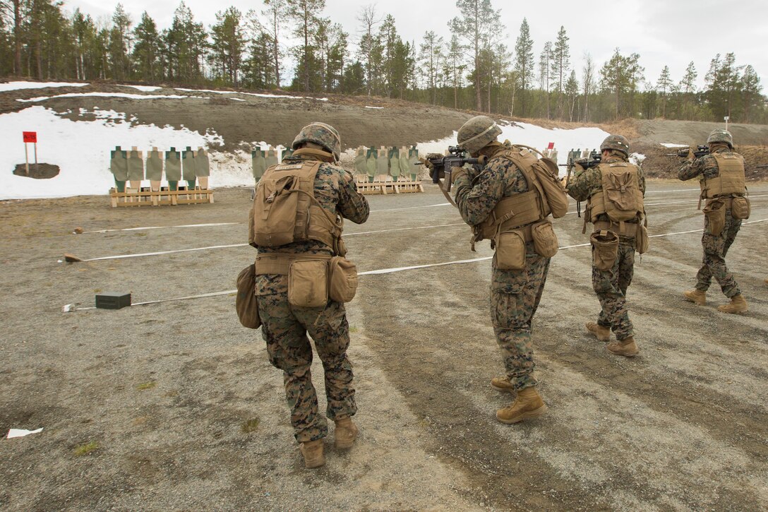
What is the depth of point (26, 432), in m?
3.285
